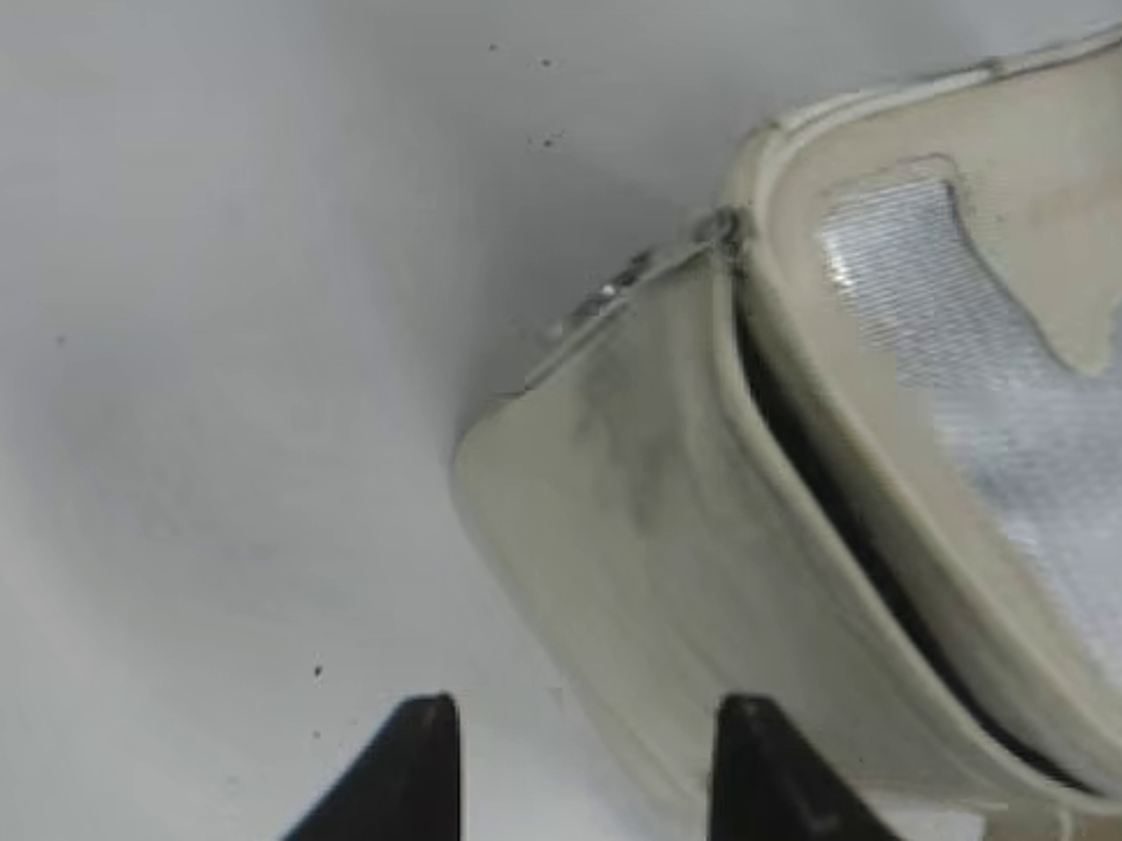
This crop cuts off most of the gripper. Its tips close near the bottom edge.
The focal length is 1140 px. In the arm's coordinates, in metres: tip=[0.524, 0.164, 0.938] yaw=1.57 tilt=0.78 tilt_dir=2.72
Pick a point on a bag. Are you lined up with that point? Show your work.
Bag: at (921, 454)
Where the gripper would land if lowered vertically: (304, 827)
Gap right in the image ≈ 0.075 m
Gap up in the image ≈ 0.059 m
Image right, in the arm's axes = (cos(yaw), sin(yaw)) = (cos(1.57), sin(1.57)) = (0.001, 1.000)
Image up, in the arm's axes = (-sin(yaw), cos(yaw)) = (-1.000, 0.001)
Move = gap right × image right + gap up × image up = 0.075 × (0.001, 1.000) + 0.059 × (-1.000, 0.001) = (-0.059, 0.075) m
New position = tip + move = (0.524, 0.164) + (-0.059, 0.075) = (0.465, 0.239) m
Distance to move = √((-0.059)² + 0.075²) = 0.095 m
Lined up (within 0.02 m)? 0.095 ≥ 0.02, so no
